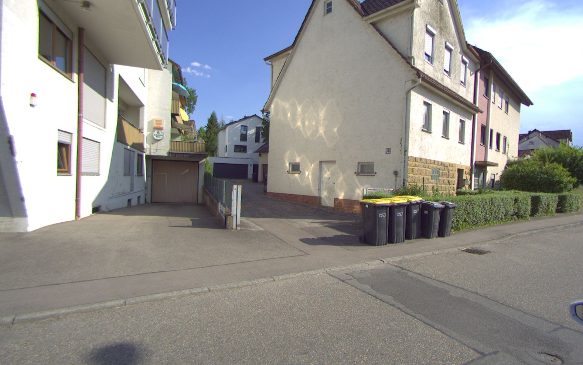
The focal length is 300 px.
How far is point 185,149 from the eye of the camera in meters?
21.0

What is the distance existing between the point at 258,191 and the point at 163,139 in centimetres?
800

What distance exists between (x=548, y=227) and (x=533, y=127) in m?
70.0

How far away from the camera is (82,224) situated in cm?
778

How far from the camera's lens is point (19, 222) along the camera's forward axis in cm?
660

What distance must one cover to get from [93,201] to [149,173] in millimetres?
11492

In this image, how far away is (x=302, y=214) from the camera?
11.9m

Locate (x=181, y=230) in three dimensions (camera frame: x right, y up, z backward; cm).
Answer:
(-288, -113, -769)

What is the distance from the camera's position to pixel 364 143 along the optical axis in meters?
12.3

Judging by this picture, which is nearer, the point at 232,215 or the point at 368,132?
the point at 232,215

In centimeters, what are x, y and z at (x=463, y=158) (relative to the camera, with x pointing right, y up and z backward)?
(886, 130, -1556)

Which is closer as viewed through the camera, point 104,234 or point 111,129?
point 104,234

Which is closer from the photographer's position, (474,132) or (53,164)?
(53,164)

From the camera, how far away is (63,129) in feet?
27.6

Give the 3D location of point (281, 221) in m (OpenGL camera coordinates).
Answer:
(-0.43, -1.18, -10.10)

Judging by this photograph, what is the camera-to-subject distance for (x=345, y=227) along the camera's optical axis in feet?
30.9

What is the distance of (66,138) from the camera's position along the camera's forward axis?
28.3 feet

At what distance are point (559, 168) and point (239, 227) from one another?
17.9m

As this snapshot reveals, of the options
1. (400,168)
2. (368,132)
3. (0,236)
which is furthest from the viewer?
(368,132)

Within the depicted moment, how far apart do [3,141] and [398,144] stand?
11.0 m

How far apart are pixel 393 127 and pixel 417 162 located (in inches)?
65.0

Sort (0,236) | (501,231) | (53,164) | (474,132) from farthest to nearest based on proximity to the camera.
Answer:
(474,132) > (501,231) > (53,164) > (0,236)

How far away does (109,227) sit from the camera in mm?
7510
